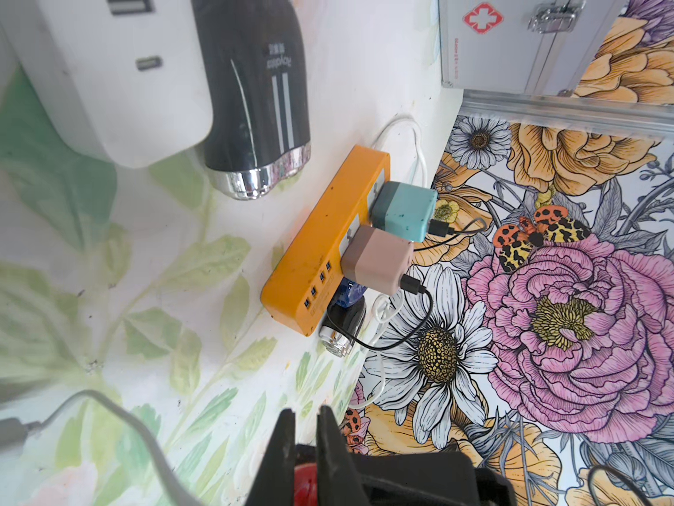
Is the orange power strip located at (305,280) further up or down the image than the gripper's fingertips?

up

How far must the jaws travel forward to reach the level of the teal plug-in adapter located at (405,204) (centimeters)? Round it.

18

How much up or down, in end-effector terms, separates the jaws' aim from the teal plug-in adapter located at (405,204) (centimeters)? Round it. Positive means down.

-1

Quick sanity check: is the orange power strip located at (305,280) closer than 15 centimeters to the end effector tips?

yes

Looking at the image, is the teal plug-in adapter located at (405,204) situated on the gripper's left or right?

right

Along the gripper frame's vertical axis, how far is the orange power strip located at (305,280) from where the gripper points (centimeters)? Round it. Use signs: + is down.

2

